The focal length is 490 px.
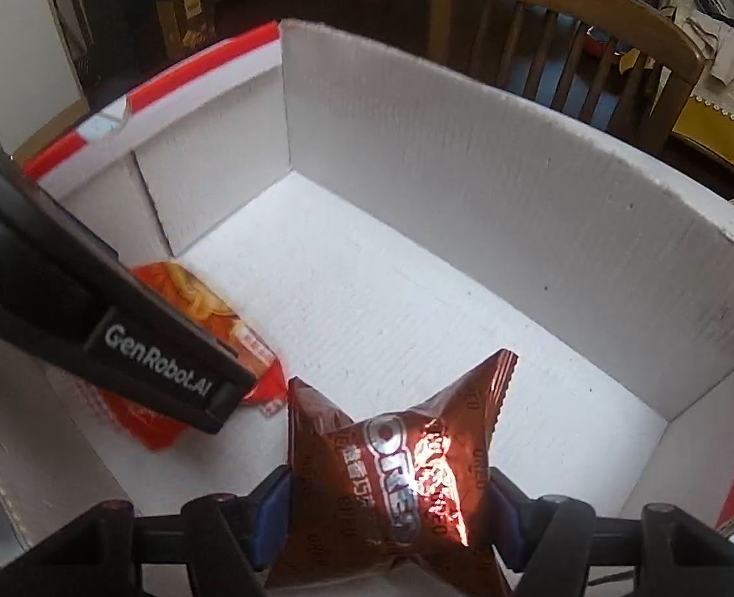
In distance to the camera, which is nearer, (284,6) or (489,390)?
(489,390)

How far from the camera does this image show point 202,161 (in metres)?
0.239

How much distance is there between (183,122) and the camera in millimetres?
213

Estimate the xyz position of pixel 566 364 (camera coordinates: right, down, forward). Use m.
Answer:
(0.102, 0.032, 0.234)

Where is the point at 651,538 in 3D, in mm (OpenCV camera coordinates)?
(50, 41, 67)

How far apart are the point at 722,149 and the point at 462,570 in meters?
1.877

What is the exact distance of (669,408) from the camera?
21.0 centimetres

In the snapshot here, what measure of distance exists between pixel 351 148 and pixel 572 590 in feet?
0.818

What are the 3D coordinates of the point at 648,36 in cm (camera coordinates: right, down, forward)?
(41.6, -41.9, 57.8)

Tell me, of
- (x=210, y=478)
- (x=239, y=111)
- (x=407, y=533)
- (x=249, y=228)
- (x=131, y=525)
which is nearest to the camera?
(x=131, y=525)

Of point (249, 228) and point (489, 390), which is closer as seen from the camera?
point (489, 390)

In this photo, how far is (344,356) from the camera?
0.236 metres

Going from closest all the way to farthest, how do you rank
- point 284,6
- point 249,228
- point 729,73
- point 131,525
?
point 131,525
point 249,228
point 729,73
point 284,6

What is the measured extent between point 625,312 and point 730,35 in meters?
1.603

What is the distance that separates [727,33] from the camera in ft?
3.512

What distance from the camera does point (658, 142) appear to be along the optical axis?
2.156ft

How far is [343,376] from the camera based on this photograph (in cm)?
22.9

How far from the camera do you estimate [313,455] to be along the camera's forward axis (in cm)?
12.7

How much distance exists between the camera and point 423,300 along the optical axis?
256 millimetres

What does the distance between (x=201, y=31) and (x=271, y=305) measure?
222.1 centimetres

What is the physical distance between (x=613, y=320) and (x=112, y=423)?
0.251 meters

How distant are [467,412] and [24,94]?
205.8cm

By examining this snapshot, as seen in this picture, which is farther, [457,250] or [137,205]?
[457,250]
